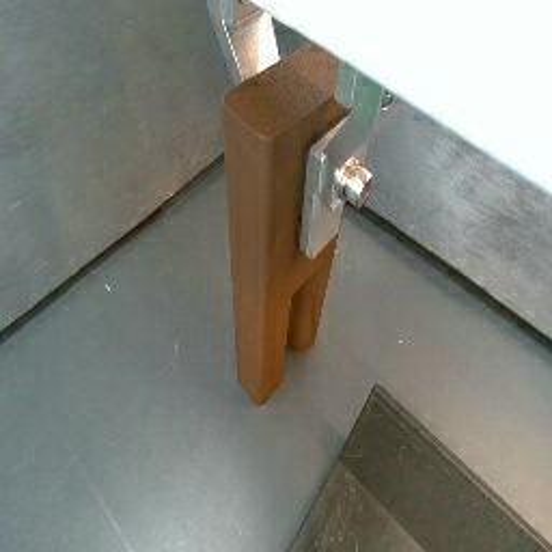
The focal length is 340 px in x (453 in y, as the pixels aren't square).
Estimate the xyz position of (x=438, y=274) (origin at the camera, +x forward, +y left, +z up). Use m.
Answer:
(0.272, -0.137, 0.002)

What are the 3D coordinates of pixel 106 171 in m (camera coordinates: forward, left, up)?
(0.267, 0.129, 0.064)

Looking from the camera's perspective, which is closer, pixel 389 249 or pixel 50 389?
pixel 50 389

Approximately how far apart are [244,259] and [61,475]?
0.15 meters

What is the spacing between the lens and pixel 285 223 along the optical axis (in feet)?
0.46

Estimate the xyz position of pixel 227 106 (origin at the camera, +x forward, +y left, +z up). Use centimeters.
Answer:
(11.9, 1.5, 4.6)

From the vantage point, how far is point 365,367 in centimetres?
23.2

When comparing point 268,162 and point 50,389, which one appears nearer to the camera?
point 268,162

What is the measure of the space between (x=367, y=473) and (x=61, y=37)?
30.7cm

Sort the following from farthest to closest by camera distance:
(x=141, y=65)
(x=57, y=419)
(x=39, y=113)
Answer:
(x=141, y=65), (x=39, y=113), (x=57, y=419)

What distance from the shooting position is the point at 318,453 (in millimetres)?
204

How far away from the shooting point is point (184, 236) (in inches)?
11.29

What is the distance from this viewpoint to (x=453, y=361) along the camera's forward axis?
23.5cm

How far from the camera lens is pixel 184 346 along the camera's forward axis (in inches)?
9.31

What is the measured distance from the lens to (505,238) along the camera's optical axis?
246 millimetres

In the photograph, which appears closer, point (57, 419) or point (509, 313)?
point (57, 419)

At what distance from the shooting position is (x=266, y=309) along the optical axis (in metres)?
0.17

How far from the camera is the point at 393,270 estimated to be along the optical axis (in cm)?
27.3

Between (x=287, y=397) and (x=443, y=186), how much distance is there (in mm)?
176

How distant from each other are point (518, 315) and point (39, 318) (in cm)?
35.7

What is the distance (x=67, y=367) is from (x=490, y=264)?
0.31 m

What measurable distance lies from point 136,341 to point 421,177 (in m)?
0.24

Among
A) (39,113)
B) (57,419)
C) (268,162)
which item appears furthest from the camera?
(39,113)
